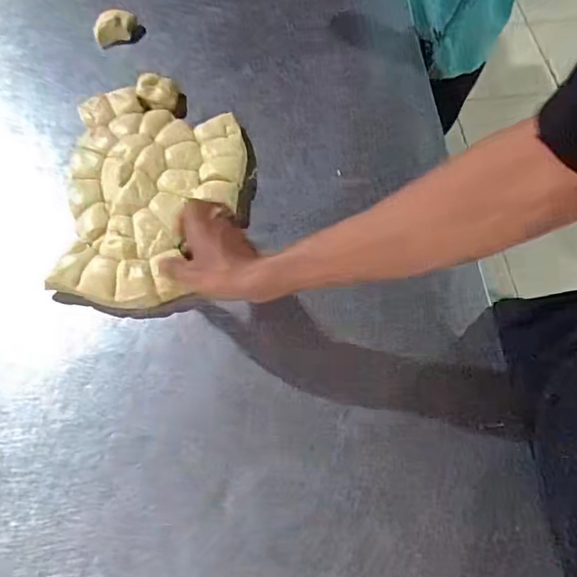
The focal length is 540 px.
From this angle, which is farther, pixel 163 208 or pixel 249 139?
pixel 249 139

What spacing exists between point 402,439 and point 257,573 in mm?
179

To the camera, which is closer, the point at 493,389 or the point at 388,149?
the point at 493,389

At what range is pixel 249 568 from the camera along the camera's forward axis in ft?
1.58

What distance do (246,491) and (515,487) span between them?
25.1 cm

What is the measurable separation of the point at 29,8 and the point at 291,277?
680 mm

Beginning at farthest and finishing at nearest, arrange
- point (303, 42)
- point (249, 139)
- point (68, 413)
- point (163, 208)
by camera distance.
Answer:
point (303, 42) > point (249, 139) > point (163, 208) > point (68, 413)

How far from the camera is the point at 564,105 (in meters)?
0.31

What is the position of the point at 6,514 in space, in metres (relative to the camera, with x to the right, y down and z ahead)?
(-0.261, 0.209, 0.510)

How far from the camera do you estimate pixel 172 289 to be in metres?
0.59

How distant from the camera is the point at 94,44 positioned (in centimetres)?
78.1

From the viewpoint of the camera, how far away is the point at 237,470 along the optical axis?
52.5 centimetres

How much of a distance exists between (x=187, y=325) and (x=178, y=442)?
121 mm

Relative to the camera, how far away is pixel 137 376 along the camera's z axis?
1.854 ft

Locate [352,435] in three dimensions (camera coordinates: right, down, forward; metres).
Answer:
(0.063, 0.145, 0.533)

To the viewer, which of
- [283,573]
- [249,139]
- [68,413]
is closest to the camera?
[283,573]

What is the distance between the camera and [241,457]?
53.0 centimetres

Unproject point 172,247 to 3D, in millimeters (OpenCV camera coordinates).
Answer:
(-133, -47, 618)

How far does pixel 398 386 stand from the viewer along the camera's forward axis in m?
0.56

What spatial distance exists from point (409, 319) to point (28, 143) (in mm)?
550

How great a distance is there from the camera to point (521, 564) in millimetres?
474

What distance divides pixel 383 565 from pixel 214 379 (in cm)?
23.5

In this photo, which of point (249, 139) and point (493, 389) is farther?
point (249, 139)
